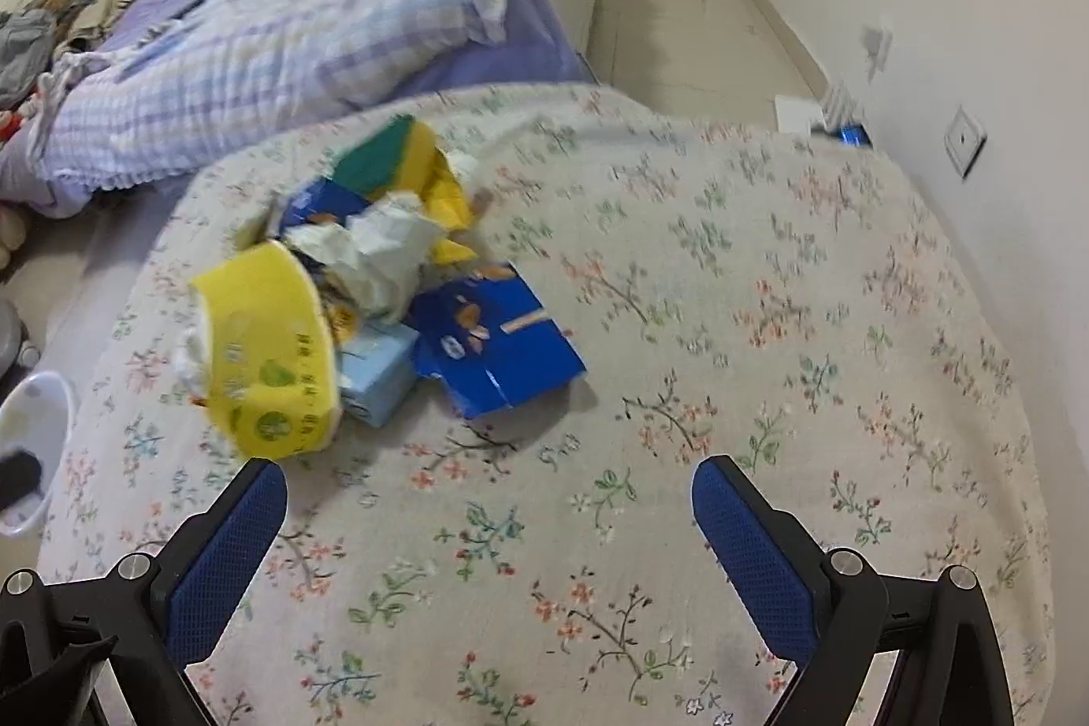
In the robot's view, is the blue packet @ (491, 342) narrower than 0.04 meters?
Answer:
No.
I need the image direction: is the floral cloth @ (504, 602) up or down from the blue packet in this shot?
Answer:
down
